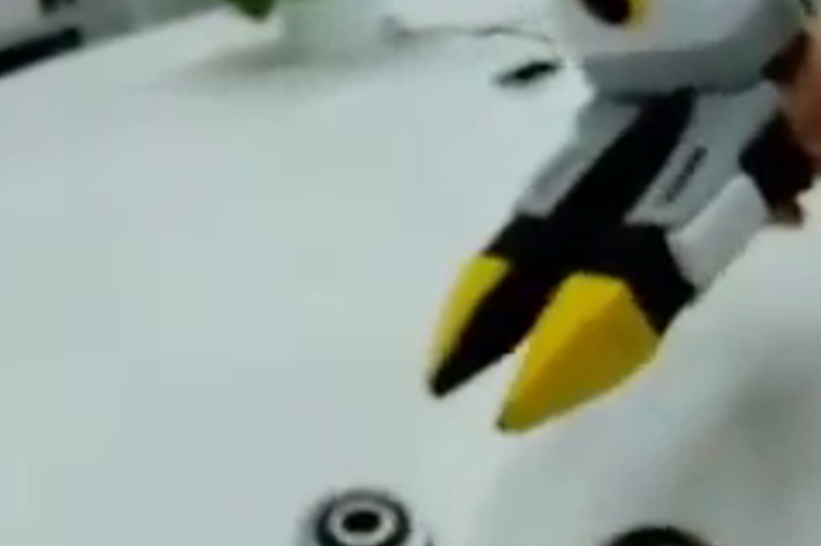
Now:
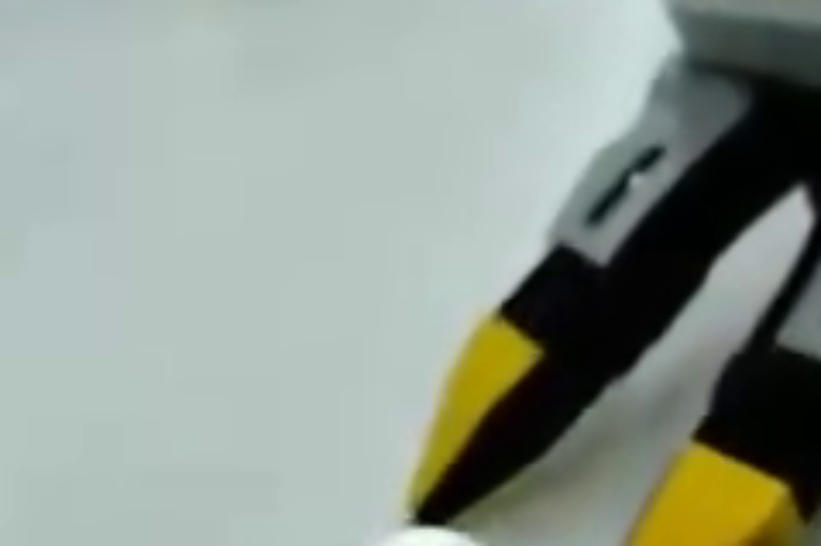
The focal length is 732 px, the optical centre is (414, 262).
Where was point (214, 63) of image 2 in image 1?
[223, 176]
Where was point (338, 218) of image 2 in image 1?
[322, 300]
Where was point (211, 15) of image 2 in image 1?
[217, 130]
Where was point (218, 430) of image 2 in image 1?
[241, 438]
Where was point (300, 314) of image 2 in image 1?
[295, 365]
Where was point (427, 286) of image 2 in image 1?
[384, 346]
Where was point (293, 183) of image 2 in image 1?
[289, 275]
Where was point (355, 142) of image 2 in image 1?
[336, 243]
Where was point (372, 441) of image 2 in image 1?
[343, 442]
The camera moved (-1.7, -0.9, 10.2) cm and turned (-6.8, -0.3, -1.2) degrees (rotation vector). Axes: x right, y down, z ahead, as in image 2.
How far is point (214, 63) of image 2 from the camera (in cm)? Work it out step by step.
Match in image 1: (223, 176)
Lens distortion: too large to triangulate
Depth ≈ 43.3 cm
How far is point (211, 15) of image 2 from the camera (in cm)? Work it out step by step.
Match in image 1: (217, 130)
Lens distortion: too large to triangulate
Depth ≈ 54.2 cm
